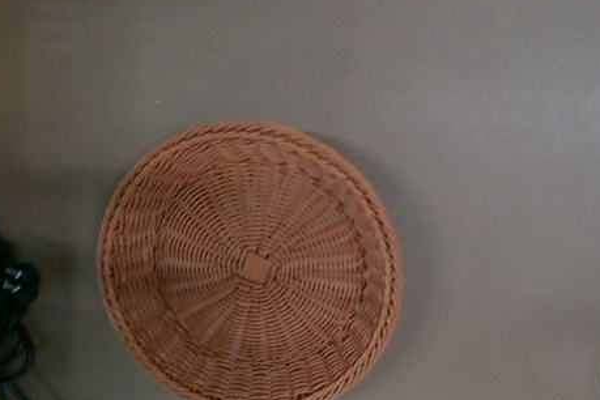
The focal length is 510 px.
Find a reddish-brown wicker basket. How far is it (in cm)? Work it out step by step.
Pixel: (250, 268)
Endpoints: (100, 269), (400, 269)
Apparent span = 400 − 100 = 300 px
Real span ≈ 28.7 cm
Depth = focal length × real span / apparent span = 510 × 28.7 / 300 = 48.8 cm
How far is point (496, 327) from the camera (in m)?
0.538
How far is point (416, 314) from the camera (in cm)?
53.8
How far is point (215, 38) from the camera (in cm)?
48.8
